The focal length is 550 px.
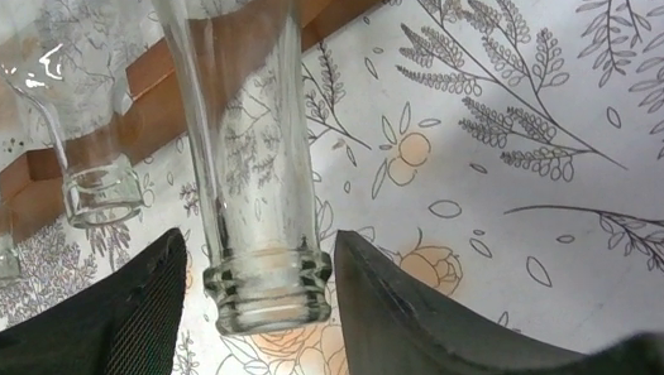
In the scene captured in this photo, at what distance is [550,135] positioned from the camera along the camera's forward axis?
0.517 feet

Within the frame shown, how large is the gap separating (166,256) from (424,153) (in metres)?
0.092

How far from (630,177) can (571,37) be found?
0.041 m

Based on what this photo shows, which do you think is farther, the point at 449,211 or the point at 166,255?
the point at 449,211

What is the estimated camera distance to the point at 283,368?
19.3 centimetres

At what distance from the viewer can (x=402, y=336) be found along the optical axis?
82 mm

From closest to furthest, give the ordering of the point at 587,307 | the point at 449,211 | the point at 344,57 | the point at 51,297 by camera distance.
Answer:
the point at 587,307 → the point at 449,211 → the point at 344,57 → the point at 51,297

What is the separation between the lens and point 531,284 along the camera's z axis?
156 millimetres

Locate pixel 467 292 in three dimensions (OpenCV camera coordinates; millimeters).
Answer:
(38, 30, 164)

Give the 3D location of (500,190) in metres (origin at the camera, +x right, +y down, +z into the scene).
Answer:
(0.047, 0.001, 0.163)

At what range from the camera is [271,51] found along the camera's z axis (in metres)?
0.135

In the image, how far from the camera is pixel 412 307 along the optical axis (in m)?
0.093

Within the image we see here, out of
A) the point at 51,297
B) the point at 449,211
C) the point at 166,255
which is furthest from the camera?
the point at 51,297

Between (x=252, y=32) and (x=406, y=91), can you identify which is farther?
(x=406, y=91)

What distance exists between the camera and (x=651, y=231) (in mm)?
144

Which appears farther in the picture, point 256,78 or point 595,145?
point 595,145

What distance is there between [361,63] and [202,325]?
11.8 centimetres

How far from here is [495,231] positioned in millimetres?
162

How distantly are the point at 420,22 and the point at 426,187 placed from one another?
5.4cm

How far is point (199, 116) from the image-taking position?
12.9cm

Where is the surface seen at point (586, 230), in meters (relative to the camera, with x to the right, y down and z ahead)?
(0.065, 0.011, 0.151)
